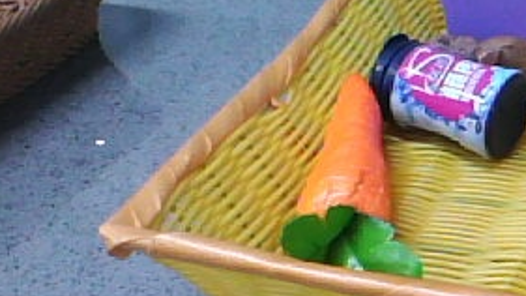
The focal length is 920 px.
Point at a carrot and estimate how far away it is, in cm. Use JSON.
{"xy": [347, 177], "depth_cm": 39.9}
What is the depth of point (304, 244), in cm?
37.3
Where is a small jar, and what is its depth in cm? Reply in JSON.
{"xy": [431, 87], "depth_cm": 48.2}
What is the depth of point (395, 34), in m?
0.519
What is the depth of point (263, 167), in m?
0.424
